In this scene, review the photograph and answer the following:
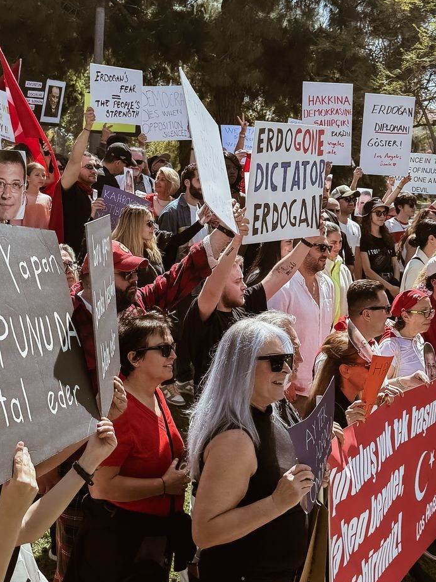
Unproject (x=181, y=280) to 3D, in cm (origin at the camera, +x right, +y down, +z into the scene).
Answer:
(-25, -7, 571)

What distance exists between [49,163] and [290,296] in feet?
7.07

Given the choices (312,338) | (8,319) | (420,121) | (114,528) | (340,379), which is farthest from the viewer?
(420,121)

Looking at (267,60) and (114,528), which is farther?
(267,60)

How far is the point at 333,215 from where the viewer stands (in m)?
9.74

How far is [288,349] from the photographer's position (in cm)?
315

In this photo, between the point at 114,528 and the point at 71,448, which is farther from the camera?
the point at 114,528

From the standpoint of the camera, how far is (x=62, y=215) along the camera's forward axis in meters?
6.37

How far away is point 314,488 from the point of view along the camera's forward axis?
127 inches

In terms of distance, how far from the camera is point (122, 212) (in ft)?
21.7

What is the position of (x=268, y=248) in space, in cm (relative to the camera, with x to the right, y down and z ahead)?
(40, -34, 650)

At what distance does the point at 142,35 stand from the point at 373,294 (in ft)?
67.0

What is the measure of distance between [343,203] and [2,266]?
27.2ft

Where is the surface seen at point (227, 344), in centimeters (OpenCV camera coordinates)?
(4, 21, 320)

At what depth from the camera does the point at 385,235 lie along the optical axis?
415 inches

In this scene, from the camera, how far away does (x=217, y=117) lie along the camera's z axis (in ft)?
75.1

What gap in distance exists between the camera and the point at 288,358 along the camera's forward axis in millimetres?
3156

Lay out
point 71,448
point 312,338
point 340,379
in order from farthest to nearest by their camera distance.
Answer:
point 312,338 → point 340,379 → point 71,448

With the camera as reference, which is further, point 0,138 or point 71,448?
point 0,138

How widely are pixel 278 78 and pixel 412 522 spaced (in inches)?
795

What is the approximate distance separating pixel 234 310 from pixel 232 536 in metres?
2.15

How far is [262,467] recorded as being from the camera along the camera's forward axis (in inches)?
121

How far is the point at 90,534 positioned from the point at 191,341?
6.00 feet
